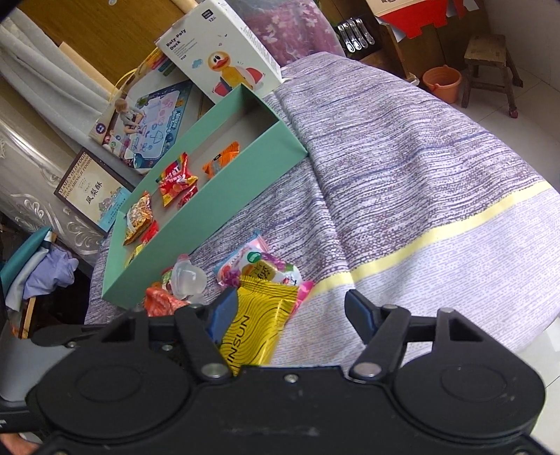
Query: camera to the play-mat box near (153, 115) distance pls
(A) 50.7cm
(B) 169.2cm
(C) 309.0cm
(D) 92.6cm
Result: A
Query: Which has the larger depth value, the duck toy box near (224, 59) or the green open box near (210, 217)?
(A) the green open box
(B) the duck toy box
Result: B
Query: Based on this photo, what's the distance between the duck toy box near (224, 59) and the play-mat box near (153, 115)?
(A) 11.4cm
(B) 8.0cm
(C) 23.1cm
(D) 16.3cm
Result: C
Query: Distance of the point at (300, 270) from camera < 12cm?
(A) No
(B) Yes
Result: A
